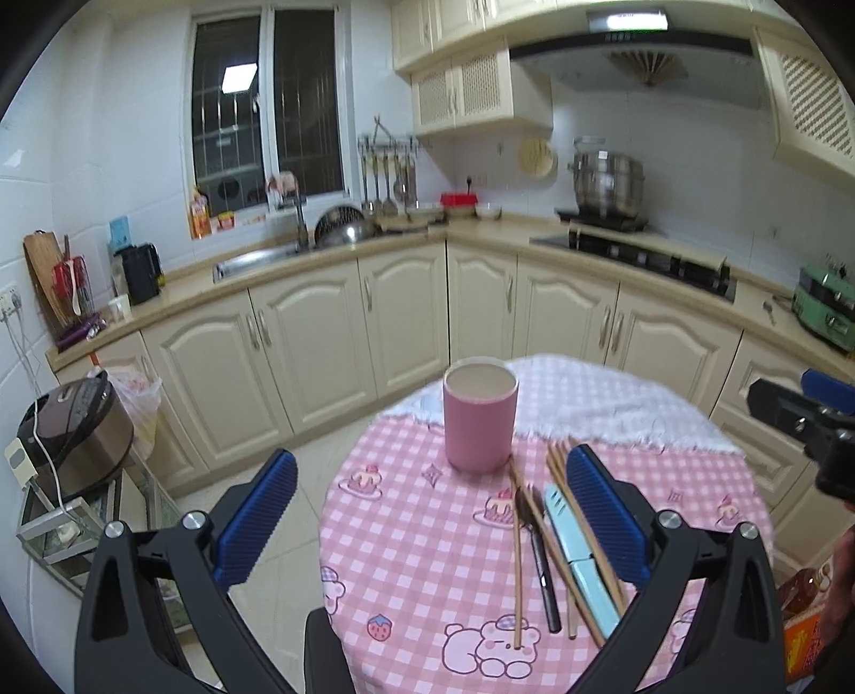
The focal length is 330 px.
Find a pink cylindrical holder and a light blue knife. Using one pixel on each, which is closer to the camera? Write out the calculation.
Pink cylindrical holder: pixel (479, 420), depth: about 32.4 cm
Light blue knife: pixel (581, 561), depth: about 24.0 cm
Depths: 24.0 < 32.4
Closer: light blue knife
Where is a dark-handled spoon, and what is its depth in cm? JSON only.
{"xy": [540, 561], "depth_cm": 25.7}
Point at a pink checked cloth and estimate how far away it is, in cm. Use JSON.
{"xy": [428, 538], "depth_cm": 29.4}
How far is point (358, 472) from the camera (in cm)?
37.4
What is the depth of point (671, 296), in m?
0.709
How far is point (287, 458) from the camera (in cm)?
10.6
